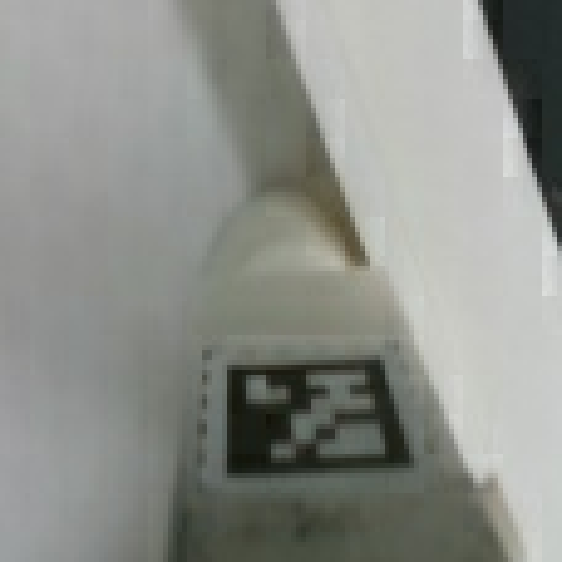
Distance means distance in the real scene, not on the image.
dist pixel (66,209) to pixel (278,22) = 5 cm.
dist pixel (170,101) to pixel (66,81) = 2 cm.
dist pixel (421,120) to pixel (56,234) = 7 cm.
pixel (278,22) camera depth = 15 cm.
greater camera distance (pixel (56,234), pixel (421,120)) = Pixel (56,234).
